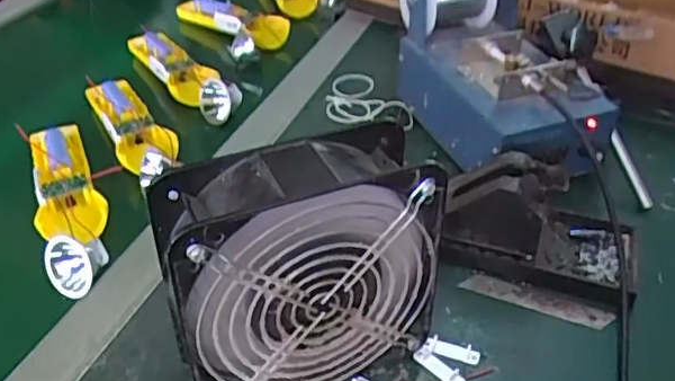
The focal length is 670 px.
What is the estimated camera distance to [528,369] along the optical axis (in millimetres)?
422

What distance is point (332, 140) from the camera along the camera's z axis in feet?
1.197

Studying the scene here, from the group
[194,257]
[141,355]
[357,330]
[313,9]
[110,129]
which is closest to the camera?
[194,257]

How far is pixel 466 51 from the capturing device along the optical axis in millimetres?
598

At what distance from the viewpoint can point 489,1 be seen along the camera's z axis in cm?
64.8

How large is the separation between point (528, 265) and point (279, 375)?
20.4 centimetres

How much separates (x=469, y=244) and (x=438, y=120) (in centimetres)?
15.2

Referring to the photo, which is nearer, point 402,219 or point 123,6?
point 402,219

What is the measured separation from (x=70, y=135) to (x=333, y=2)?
387 mm

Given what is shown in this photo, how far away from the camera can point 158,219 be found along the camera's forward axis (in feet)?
1.133

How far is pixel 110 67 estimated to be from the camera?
1102mm

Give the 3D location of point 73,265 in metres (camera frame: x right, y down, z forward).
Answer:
(-0.188, 0.053, 0.475)

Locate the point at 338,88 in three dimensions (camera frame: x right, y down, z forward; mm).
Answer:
(1, -108, 708)

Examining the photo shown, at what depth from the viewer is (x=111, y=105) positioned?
0.635 meters

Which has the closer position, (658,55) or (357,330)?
(357,330)

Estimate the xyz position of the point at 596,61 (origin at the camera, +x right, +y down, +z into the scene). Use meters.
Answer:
(0.247, -0.123, 0.634)

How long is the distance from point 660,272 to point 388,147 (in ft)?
0.790

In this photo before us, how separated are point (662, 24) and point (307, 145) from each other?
476mm

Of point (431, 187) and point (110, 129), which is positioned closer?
point (431, 187)

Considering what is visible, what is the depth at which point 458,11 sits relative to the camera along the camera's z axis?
659 mm

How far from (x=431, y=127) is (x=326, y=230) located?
31.0 centimetres

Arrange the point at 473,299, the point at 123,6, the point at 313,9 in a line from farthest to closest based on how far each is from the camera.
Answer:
the point at 123,6, the point at 313,9, the point at 473,299

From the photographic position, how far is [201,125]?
700 mm
